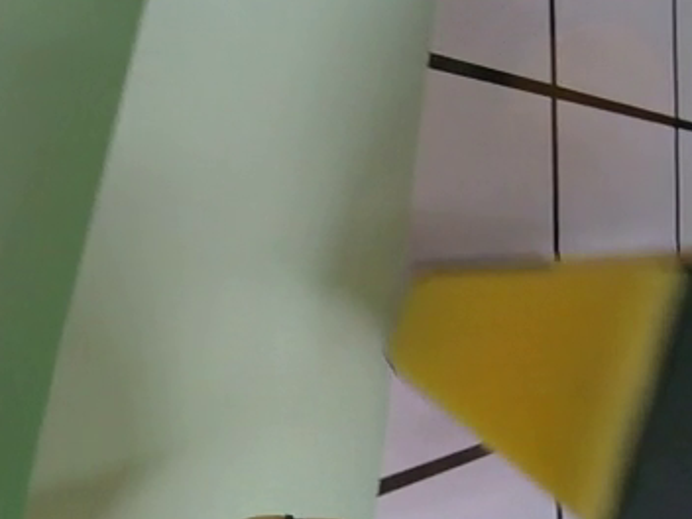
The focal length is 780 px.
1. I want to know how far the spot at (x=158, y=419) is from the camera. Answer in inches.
approximately 5.2 in
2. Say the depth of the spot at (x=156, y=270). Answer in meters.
approximately 0.133 m
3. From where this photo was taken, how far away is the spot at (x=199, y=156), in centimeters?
approximately 14.0 cm
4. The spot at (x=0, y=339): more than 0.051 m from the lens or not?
yes
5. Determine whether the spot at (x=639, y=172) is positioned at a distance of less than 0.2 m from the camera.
no
